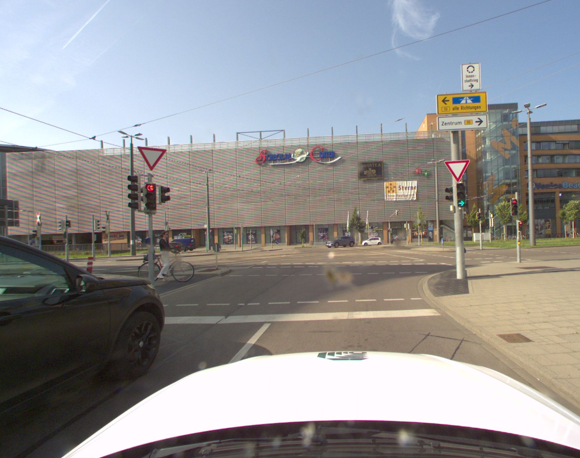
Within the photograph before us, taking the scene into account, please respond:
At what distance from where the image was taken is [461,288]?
7530 mm

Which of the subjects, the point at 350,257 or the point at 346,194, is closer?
the point at 350,257

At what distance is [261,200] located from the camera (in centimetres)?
6813

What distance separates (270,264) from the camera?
17211mm

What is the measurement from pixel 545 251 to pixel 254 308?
22.0 meters

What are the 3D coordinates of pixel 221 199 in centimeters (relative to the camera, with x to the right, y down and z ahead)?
(-1450, -646, 7010)

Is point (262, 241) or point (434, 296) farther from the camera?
point (262, 241)

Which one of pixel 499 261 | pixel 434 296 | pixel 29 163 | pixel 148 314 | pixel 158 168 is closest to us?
pixel 148 314

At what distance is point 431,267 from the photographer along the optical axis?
506 inches

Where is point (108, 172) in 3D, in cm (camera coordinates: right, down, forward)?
(-4181, -1309, 7923)

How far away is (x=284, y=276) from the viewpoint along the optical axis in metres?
11.8

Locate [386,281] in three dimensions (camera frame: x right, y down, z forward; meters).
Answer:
(3.26, 1.74, 9.79)

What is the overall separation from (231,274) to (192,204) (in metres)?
62.5

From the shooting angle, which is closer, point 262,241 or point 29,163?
point 262,241

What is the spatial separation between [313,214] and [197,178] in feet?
88.3

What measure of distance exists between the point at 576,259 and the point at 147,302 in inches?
707

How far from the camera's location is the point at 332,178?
212 feet

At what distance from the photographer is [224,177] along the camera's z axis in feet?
230

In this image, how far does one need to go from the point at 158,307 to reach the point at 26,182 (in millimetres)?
100316

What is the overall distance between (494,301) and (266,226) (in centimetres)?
6335

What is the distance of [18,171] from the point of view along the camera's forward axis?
272ft

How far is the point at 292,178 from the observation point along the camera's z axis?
7181cm

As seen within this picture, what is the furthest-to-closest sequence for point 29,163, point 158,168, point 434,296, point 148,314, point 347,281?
1. point 29,163
2. point 158,168
3. point 347,281
4. point 434,296
5. point 148,314
